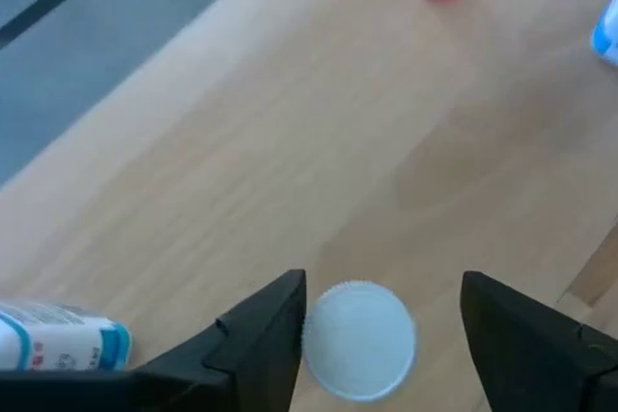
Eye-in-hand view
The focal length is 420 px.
Say whether the arm needs to shift left or right to align with the small bottle at (1, 335).
left

vertical offset of the small bottle at (1, 335) from the tool axis in the end effector's frame?
down 0.4 cm

